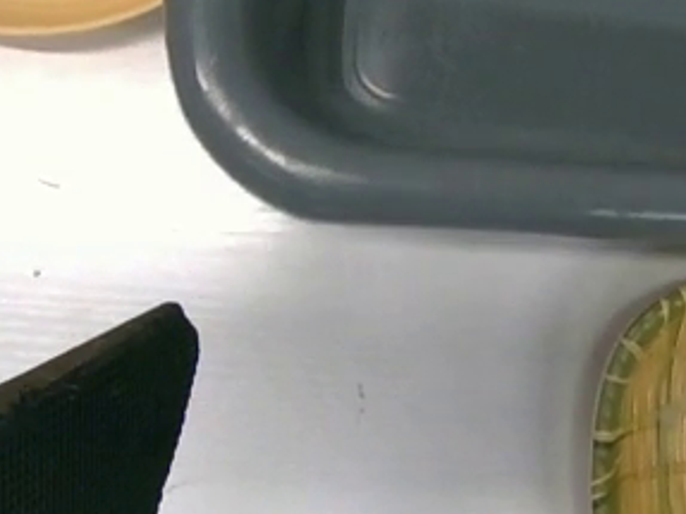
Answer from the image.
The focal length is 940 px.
1. how far the white table at pixel (405, 323) from the surface at (60, 82)
A. 0.058 m
B. 0.097 m
C. 0.162 m
D. 0.272 m
C. 0.162 m
2. Not the pixel distance, the real one: how far is the surface at (593, 53) from the surface at (596, 295)?
A. 0.048 m
B. 0.101 m
B. 0.101 m
3. Could you tell me how far apart the surface at (101, 242) and the surface at (541, 149) really are?
A. 0.083 m
B. 0.176 m
C. 0.257 m
D. 0.121 m
B. 0.176 m
4. Using depth, how far is the surface at (132, 202) from the surface at (441, 300)?
A. 0.782 m
B. 0.232 m
C. 0.426 m
D. 0.126 m
D. 0.126 m
5. Is the surface at (441, 300) more than 0.18 m from where the picture was taken?
A. Yes
B. No
A. Yes
6. What's the distance from my viewpoint to the white table at pixel (405, 323)?
A. 0.243 m
B. 0.383 m
B. 0.383 m
7. What's the z-distance of the surface at (593, 53) from the camera?
A. 0.569 m
B. 0.250 m
C. 0.166 m
D. 0.378 m
D. 0.378 m
